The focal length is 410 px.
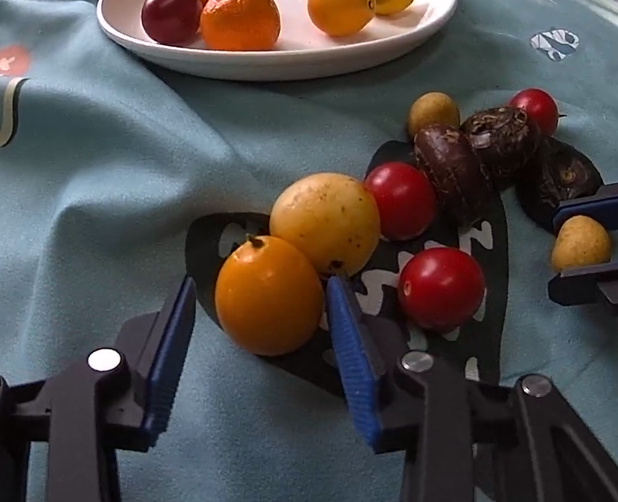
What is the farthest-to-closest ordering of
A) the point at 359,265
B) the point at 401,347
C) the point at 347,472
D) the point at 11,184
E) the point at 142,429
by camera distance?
1. the point at 11,184
2. the point at 359,265
3. the point at 347,472
4. the point at 401,347
5. the point at 142,429

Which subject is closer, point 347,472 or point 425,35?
point 347,472

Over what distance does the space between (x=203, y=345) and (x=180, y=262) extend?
37 millimetres

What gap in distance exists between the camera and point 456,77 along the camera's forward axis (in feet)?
0.722

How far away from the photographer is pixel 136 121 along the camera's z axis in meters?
0.152

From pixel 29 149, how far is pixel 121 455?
160 mm

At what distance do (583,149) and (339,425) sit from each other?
0.622ft

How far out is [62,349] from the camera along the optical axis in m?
0.121

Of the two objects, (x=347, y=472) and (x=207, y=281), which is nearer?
(x=347, y=472)

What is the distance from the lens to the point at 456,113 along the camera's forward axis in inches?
6.83

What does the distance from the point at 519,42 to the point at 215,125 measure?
226mm

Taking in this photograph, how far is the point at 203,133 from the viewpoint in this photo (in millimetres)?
170

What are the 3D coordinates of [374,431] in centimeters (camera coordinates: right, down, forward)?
(1.3, 3.5, 7.3)

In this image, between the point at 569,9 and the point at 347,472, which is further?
the point at 569,9

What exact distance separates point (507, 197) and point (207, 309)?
144 mm

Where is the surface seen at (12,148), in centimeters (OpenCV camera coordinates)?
(-16.1, -5.0, 17.5)

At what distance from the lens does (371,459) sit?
0.120 metres

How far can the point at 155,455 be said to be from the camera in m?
0.116

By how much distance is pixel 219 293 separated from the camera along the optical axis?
12.3cm

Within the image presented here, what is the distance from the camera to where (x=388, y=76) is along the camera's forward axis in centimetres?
20.6

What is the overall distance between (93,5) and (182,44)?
0.120 metres

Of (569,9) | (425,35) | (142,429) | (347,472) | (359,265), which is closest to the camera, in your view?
(142,429)

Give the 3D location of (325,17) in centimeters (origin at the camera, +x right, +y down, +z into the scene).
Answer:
(1.2, -13.4, 20.9)
